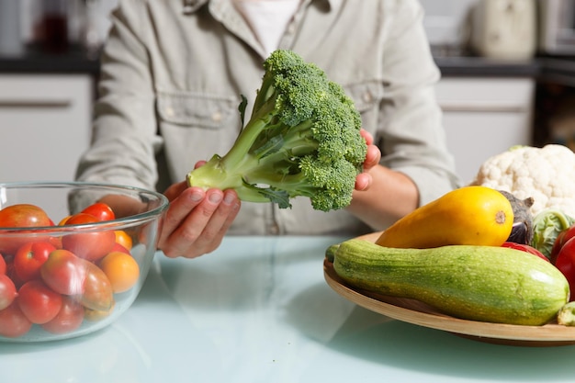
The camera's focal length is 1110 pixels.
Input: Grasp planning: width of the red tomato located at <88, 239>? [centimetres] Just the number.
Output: 5.0
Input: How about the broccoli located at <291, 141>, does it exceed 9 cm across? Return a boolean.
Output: True
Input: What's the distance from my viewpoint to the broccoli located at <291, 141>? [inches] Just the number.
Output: 47.5
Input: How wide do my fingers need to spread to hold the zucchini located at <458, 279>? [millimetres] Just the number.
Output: 65
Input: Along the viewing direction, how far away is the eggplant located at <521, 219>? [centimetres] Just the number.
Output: 120.6
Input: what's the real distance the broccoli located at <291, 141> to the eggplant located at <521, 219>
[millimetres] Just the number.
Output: 262
